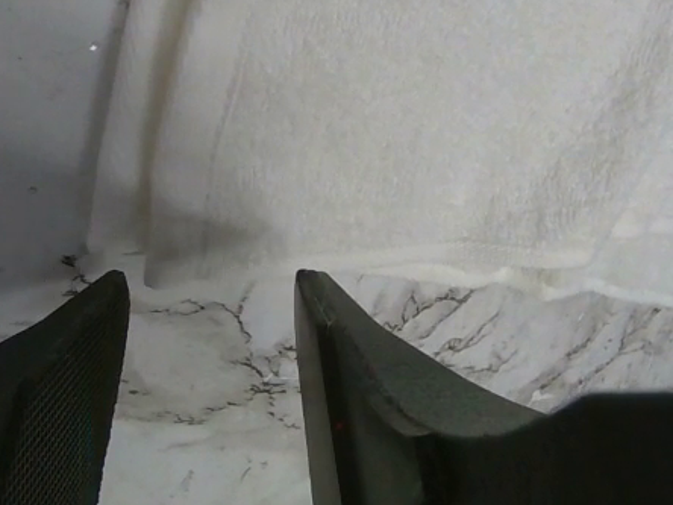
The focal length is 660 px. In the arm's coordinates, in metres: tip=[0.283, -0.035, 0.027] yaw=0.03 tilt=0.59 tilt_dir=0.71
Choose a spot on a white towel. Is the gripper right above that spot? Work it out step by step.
White towel: at (497, 65)
Spot straight below the gripper: (179, 245)
Gap right in the image ≈ 0.093 m
Gap up in the image ≈ 0.034 m
Image right, in the arm's axes = (cos(yaw), sin(yaw)) = (cos(0.03), sin(0.03)) = (1.000, 0.030)
Image up, in the arm's axes = (-sin(yaw), cos(yaw)) = (-0.030, 1.000)
Move = gap right × image right + gap up × image up = 0.093 × (1.000, 0.030) + 0.034 × (-0.030, 1.000) = (0.092, 0.037) m
Target = tip + move = (0.283, -0.035) + (0.092, 0.037) = (0.375, 0.002) m
Distance to move = √(0.092² + 0.037²) = 0.099 m
Lined up (within 0.02 m)? 0.099 ≥ 0.02, so no
